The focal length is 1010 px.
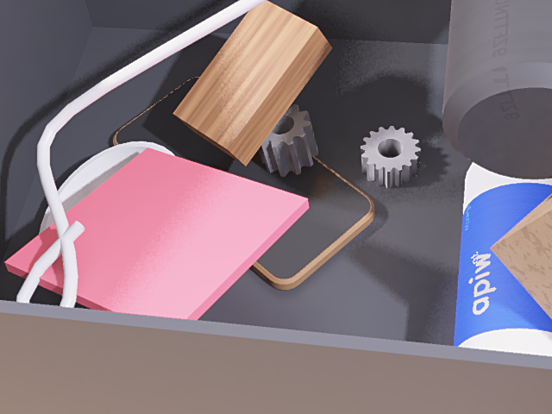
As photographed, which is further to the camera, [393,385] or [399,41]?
[399,41]

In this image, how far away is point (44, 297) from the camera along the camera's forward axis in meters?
0.506

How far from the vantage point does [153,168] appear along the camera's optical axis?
1.598 feet

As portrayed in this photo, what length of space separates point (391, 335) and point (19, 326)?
21.5 centimetres

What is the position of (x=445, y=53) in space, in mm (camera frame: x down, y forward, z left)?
(-89, 583, -98)

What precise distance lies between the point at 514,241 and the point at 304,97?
21.4 centimetres

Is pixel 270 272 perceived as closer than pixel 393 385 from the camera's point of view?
No

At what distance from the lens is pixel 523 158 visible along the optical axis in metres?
0.378

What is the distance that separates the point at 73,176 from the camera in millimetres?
526

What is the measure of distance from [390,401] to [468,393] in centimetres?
2.5

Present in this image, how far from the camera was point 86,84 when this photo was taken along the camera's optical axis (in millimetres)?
595

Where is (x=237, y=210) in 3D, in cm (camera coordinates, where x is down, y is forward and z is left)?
(0.1, 45.2, 1.7)

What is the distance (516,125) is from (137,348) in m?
0.158

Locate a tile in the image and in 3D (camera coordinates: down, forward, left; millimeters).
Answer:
(165,237), at (13, 443, 49)

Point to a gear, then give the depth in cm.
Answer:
[390,166], 51.9 cm

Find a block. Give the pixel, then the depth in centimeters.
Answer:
(254,80), 50.1 centimeters

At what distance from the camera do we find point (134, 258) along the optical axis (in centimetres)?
43.5

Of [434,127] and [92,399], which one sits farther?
[434,127]

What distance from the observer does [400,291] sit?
0.490 m

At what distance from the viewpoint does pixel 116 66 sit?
1.973ft
